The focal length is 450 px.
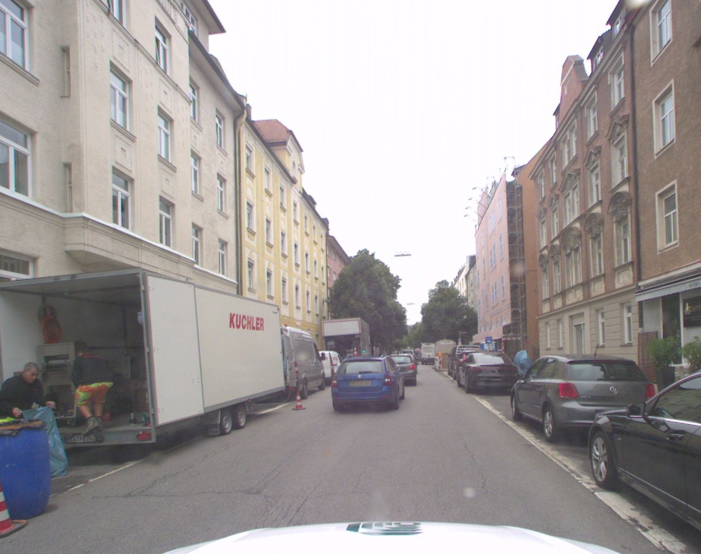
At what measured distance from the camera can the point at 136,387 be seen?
9341 mm

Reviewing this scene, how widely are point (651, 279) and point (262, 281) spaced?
23365 millimetres

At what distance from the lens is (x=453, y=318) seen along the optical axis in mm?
59992

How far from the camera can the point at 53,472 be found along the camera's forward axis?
4.83 metres

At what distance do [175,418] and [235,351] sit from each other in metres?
2.72

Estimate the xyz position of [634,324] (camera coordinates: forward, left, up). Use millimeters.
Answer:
(17580, -11510, -1893)

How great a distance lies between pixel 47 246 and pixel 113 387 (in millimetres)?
9359

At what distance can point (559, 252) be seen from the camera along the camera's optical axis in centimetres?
2731

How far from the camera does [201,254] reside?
23905 mm

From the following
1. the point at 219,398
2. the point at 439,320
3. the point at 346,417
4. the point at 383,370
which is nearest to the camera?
the point at 219,398

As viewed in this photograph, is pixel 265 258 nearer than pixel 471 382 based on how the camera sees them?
No

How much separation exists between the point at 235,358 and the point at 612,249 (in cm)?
1777

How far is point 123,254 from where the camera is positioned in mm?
16588

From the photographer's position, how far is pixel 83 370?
22.3 feet

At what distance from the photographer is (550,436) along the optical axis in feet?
22.6

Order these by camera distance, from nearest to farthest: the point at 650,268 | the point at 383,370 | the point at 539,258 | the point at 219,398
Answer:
the point at 219,398 < the point at 383,370 < the point at 650,268 < the point at 539,258

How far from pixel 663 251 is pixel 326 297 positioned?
40.6 meters

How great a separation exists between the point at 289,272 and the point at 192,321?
31027mm

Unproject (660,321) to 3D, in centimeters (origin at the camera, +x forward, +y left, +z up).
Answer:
(1577, -1127, -158)

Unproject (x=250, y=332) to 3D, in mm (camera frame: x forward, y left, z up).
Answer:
(10589, 2292, -1289)

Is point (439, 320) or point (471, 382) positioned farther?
point (439, 320)

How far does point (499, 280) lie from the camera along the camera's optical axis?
3971 cm

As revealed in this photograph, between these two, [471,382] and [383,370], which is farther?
[471,382]
